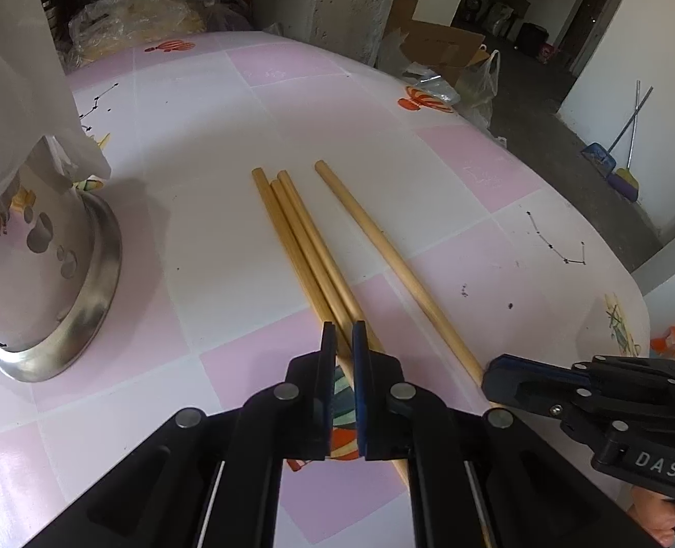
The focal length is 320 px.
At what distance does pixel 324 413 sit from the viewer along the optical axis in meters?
0.08

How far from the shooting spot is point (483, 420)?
6.7cm

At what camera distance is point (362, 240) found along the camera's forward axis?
0.552 feet

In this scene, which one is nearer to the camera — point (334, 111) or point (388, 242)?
point (388, 242)

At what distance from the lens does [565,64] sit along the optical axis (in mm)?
2694

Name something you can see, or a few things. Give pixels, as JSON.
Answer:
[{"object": "perforated steel utensil holder", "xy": [51, 282]}]

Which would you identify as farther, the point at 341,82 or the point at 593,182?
the point at 593,182

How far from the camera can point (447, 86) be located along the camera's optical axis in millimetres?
522

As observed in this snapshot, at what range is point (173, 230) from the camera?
14.9cm

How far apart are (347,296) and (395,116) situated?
176 millimetres

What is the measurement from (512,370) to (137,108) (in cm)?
30.9

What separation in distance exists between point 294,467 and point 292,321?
2.56 inches

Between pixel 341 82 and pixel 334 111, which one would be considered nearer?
pixel 334 111

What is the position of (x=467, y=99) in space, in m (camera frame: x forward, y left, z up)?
(1.010, -0.506, 0.672)

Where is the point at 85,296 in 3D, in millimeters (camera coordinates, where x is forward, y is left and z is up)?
(112, 118, -13)

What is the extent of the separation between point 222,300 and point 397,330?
0.08m

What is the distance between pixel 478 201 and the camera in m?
0.20

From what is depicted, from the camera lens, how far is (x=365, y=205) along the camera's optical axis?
0.593 feet
